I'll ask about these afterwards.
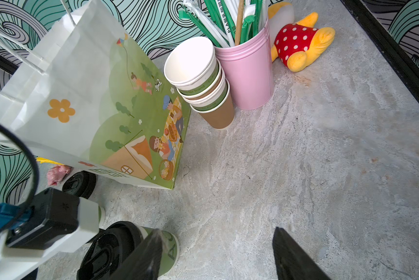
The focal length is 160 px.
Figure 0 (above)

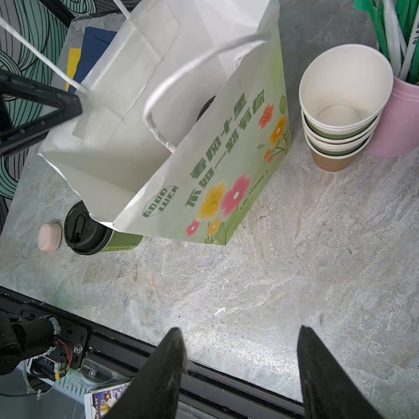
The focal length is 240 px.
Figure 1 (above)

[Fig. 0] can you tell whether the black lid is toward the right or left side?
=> Left.
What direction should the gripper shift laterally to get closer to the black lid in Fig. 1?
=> Left.
